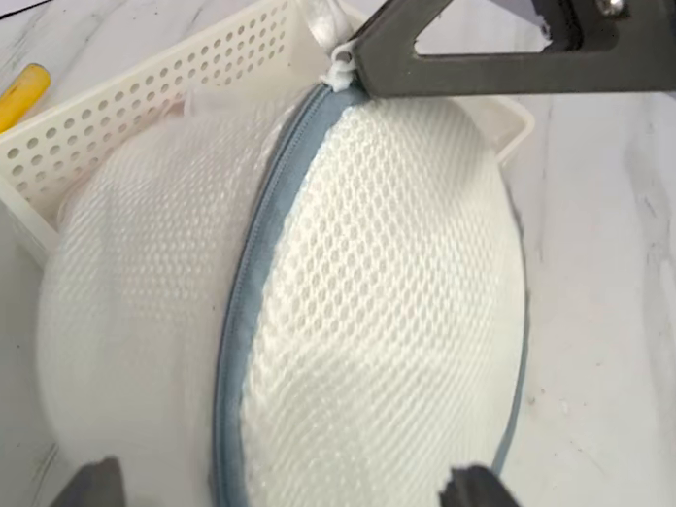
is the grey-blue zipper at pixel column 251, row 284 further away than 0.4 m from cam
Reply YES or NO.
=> NO
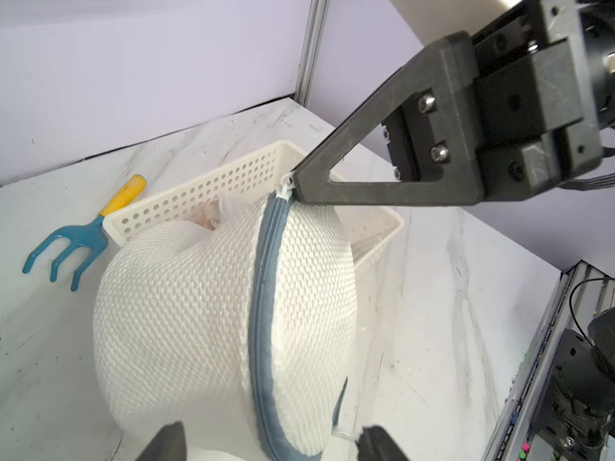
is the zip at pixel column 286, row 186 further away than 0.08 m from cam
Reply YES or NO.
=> YES
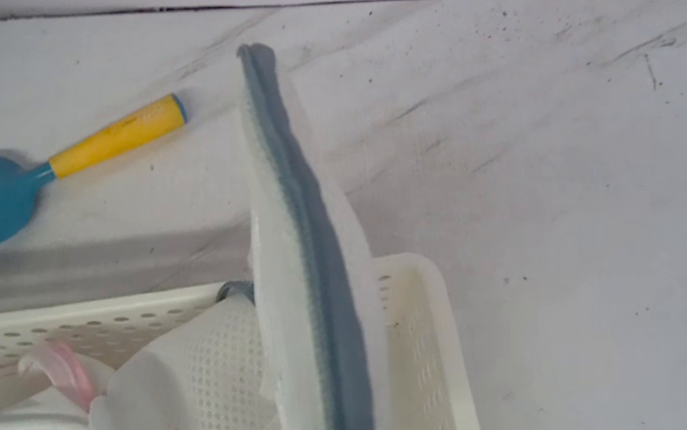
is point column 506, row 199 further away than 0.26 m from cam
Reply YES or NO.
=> YES
